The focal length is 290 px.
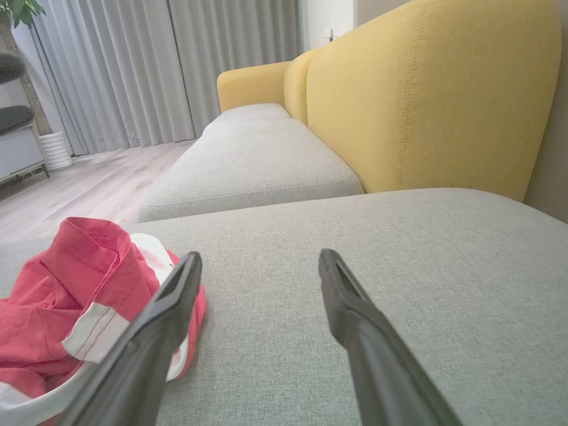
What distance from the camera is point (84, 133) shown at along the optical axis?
3584 mm

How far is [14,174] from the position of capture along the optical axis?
2287 mm

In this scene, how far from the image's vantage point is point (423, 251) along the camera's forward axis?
1.055 feet

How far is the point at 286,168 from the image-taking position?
0.742 metres

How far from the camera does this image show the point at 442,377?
0.192m

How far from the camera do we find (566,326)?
8.81 inches

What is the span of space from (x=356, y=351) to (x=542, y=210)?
2.566 ft

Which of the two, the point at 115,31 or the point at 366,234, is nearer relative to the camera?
the point at 366,234

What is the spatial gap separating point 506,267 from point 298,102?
1660 millimetres

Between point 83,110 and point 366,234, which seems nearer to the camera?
point 366,234

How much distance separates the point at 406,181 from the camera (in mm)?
639

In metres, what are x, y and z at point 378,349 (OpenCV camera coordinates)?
(0.023, 0.033, 0.069)

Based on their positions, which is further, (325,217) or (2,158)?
(2,158)

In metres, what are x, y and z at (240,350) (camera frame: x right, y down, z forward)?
(-0.033, 0.105, 0.214)

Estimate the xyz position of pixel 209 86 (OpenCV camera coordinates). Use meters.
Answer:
(-0.928, -1.561, 3.642)

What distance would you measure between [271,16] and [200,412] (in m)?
4.069

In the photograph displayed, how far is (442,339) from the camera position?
21.8 cm

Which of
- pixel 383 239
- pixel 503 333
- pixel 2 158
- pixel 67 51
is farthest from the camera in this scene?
pixel 67 51

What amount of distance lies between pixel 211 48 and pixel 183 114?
2.728 ft

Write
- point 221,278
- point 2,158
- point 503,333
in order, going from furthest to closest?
1. point 2,158
2. point 221,278
3. point 503,333

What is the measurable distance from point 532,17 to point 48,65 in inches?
172.53

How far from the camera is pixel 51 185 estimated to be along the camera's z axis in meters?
2.395

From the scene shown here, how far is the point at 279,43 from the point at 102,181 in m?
2.585
